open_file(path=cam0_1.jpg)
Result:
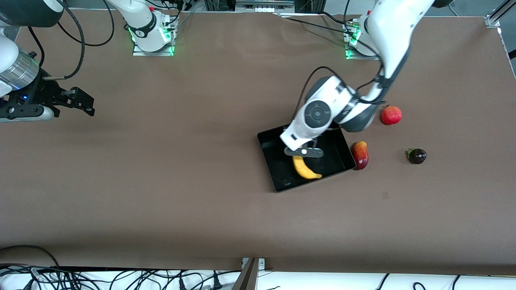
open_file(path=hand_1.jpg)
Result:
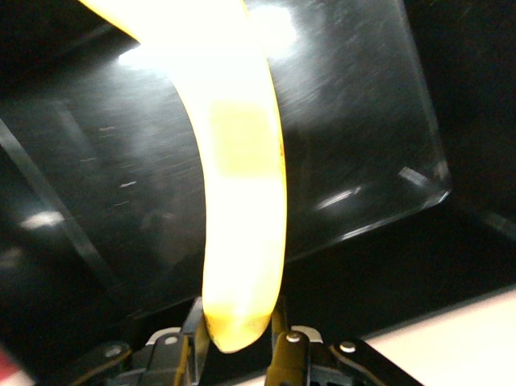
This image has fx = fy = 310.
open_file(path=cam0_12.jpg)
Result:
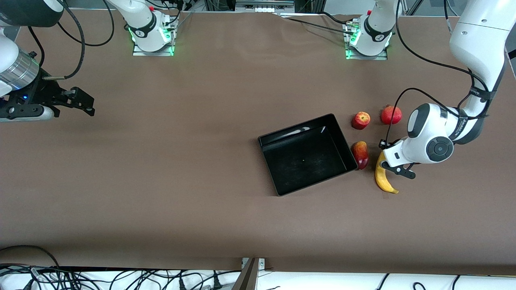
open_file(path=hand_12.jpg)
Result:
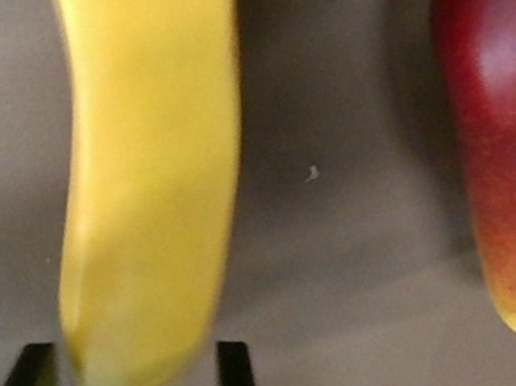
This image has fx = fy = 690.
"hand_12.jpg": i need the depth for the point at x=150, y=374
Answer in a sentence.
In camera coordinates, the point at x=150, y=374 has a depth of 16.0 centimetres.
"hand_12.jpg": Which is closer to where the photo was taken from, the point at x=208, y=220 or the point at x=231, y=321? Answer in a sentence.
Between the point at x=208, y=220 and the point at x=231, y=321, the one closer to the camera is the point at x=208, y=220.
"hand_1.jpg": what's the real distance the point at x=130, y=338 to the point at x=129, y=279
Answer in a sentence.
The distance of the point at x=130, y=338 from the point at x=129, y=279 is about 5.0 centimetres.
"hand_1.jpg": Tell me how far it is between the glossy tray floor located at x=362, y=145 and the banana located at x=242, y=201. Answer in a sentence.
The real-world distance between the glossy tray floor located at x=362, y=145 and the banana located at x=242, y=201 is approximately 14.6 centimetres.
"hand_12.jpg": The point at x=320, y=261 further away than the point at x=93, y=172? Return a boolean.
true
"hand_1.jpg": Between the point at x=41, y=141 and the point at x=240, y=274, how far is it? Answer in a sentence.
The point at x=41, y=141 lies at a distance from the point at x=240, y=274 of about 20.2 centimetres.
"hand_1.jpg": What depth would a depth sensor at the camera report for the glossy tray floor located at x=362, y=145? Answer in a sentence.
The picture puts the glossy tray floor located at x=362, y=145 at a depth of 23.7 centimetres.
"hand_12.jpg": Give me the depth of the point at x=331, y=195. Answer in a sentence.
The camera sees the point at x=331, y=195 at a depth of 17.9 centimetres.
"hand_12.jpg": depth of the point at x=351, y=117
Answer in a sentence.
In camera coordinates, the point at x=351, y=117 has a depth of 16.9 centimetres.
